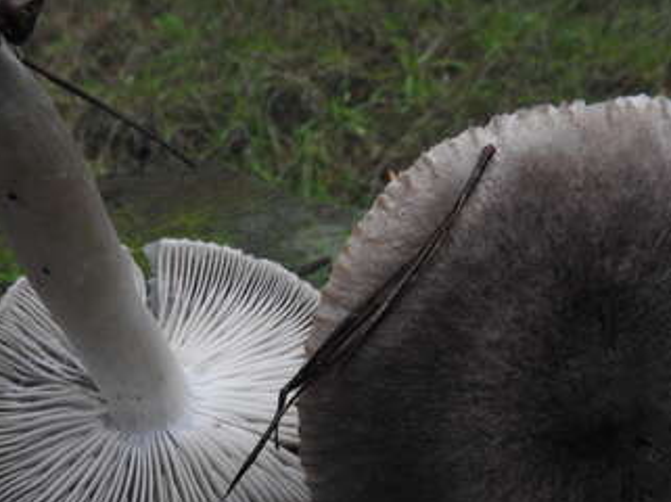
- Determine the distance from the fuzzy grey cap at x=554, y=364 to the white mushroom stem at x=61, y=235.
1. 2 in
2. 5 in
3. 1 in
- 1
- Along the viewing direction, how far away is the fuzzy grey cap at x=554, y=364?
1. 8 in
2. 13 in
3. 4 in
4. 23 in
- 3
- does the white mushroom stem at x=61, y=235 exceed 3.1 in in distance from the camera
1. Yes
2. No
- 1
